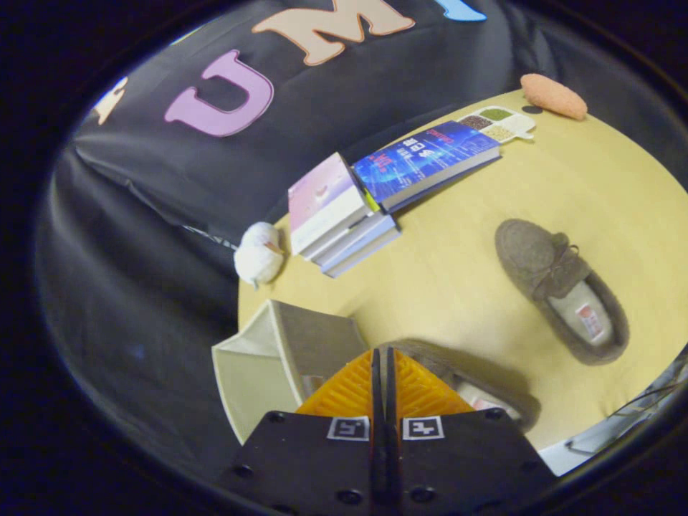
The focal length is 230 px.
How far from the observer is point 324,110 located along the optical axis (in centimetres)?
55.5

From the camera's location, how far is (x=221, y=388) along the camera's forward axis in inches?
10.70

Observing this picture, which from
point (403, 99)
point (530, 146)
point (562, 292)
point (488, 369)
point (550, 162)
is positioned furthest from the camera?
point (403, 99)

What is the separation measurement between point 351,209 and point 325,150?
44.3cm

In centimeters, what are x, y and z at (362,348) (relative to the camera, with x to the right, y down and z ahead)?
(2.4, 15.8, 33.3)

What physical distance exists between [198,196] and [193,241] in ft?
0.63

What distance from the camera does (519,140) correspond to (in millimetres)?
328

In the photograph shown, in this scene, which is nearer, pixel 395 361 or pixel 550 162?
pixel 395 361

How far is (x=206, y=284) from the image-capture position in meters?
0.73

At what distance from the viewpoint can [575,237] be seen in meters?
0.21

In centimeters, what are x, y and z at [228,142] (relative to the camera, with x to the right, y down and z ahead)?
(-37.9, -40.4, 58.4)

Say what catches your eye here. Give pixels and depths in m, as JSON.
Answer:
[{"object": "storage box", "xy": [266, 358], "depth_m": 0.389}, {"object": "white plush toy", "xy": [258, 254], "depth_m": 0.547}, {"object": "table", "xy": [466, 286], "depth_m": 0.300}, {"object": "blue glossy book", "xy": [426, 161], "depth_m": 0.377}, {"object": "small white tray", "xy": [501, 124], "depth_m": 0.358}]

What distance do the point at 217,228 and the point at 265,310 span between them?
737 millimetres

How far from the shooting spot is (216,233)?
0.86 m

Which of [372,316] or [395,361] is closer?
[395,361]

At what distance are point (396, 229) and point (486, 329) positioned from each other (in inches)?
9.47

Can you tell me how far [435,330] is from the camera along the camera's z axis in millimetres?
301

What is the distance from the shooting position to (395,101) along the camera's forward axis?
540 millimetres
